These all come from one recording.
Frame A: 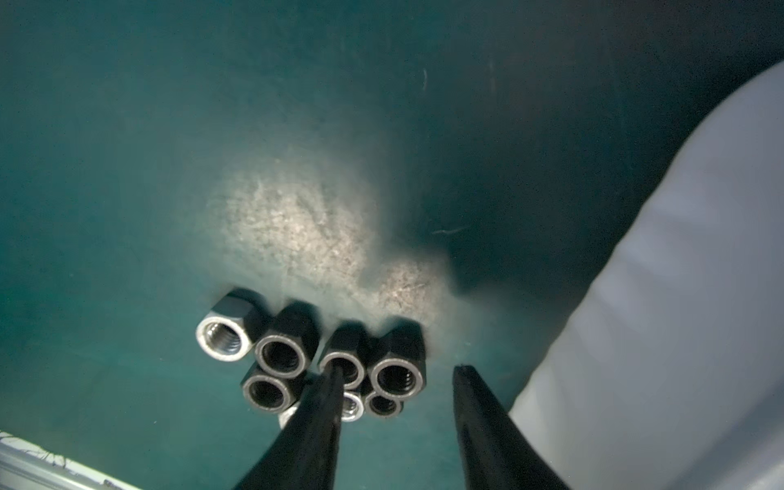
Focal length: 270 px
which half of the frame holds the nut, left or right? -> Left
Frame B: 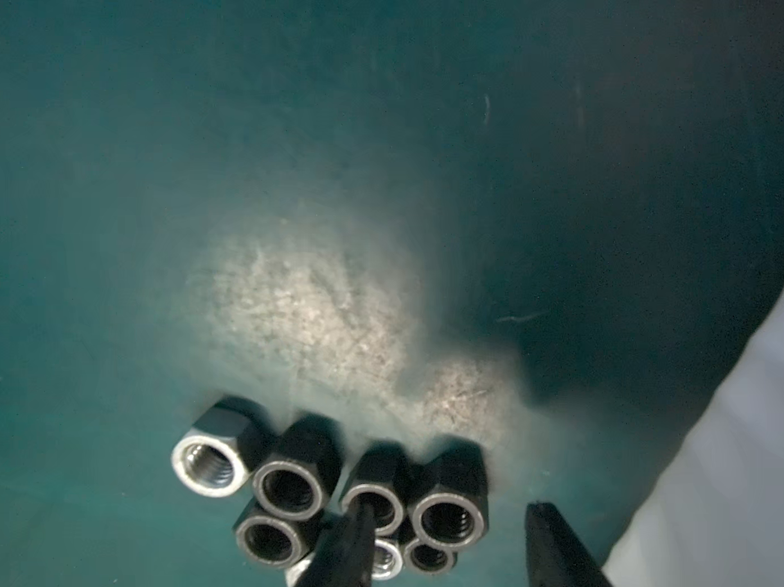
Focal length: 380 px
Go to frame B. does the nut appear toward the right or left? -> Left
